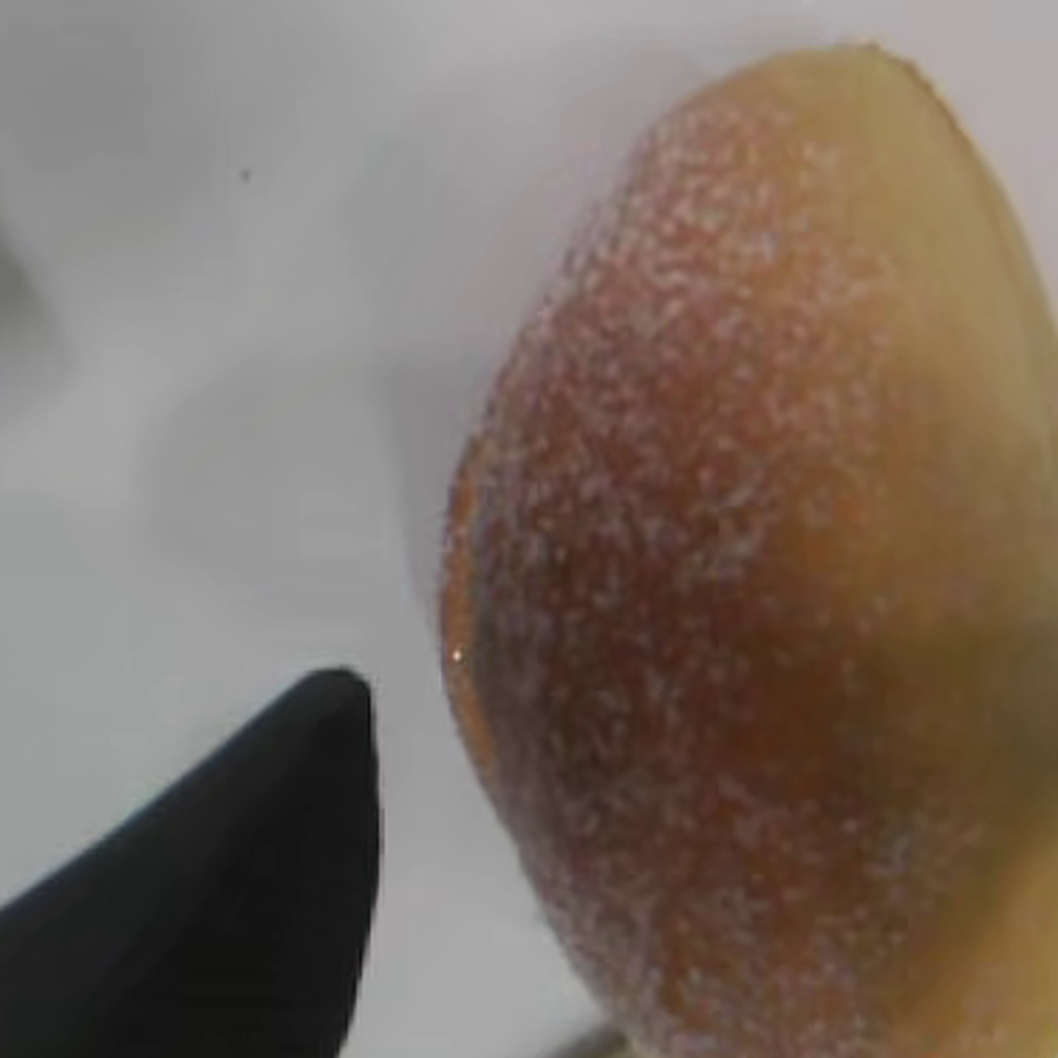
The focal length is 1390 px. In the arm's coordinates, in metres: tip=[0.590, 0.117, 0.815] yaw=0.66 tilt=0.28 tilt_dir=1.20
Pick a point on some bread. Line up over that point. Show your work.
Bread: pixel (782, 589)
Where the gripper would land: (751, 767)
Gap right in the picture ~ -0.001 m
Gap up in the picture ~ 0.021 m
Picture right, in the arm's axes = (cos(yaw), sin(yaw)) = (cos(0.66), sin(0.66)) = (0.790, 0.613)
Picture up, in the arm's axes = (-sin(yaw), cos(yaw)) = (-0.613, 0.790)
Move = gap right * picture right + gap up * picture up = -0.001 * (0.790, 0.613) + 0.021 * (-0.613, 0.790) = (-0.014, 0.016) m
Target = tip + move = (0.590, 0.117) + (-0.014, 0.016) = (0.576, 0.133) m
Distance to move = sqrt((-0.014)**2 + 0.016**2) = 0.021 m
Lined up to begin with (within 0.02 m)? 0.021 >= 0.02, so no
